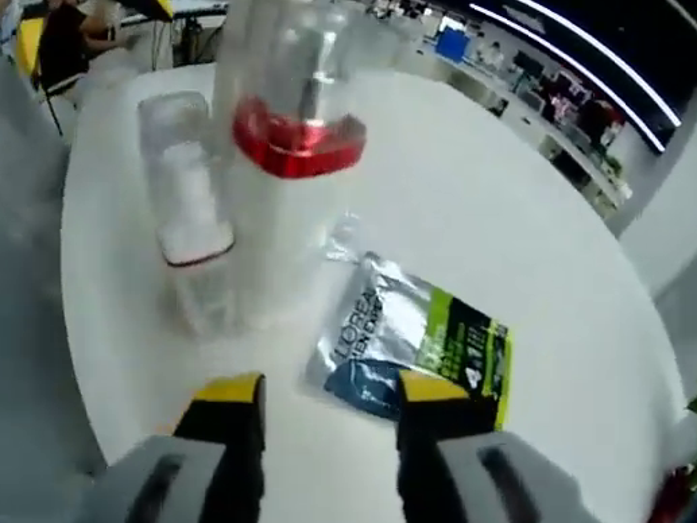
distance from point (421, 227) to the green sachet at (423, 345)?
A) 7.3 centimetres B) 12.8 centimetres

B)

Point (553, 317): how much farther than the green sachet at (423, 345)?
A) 14.9 centimetres B) 7.6 centimetres C) 3.9 centimetres

B)

How far is point (258, 370) away from point (308, 239)?
A) 5.6 centimetres B) 14.7 centimetres C) 9.0 centimetres

C)

